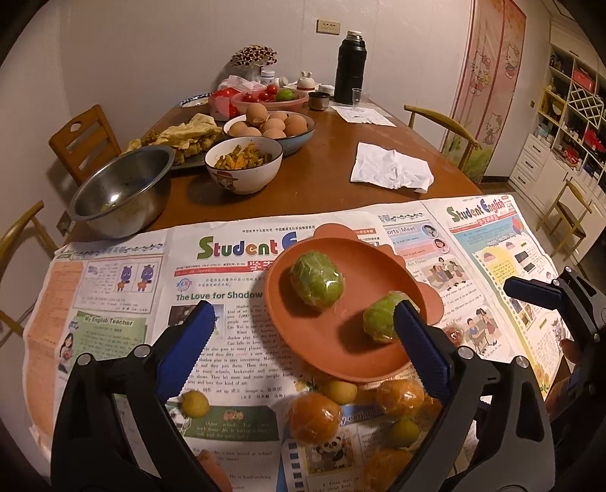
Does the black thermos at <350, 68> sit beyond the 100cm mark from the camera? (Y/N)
N.
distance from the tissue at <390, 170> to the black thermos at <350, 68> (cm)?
52.9cm.
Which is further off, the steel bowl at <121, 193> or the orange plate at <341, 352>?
The steel bowl.
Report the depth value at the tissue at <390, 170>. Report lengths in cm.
39.4cm.
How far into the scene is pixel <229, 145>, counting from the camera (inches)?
13.5in.
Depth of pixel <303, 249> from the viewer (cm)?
23.6cm.
